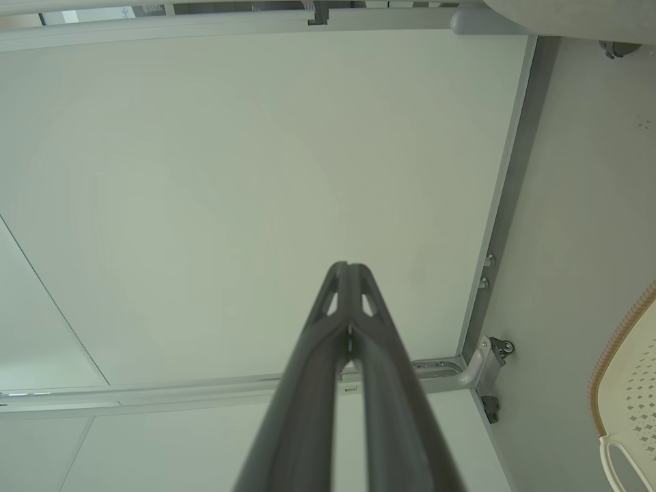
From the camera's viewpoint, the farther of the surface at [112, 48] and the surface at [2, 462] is the surface at [2, 462].
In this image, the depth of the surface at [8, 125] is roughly 0.68 m.
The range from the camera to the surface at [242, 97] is 0.67 m.
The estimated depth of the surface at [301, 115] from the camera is 0.69 m.
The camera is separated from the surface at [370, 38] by 0.62 m.
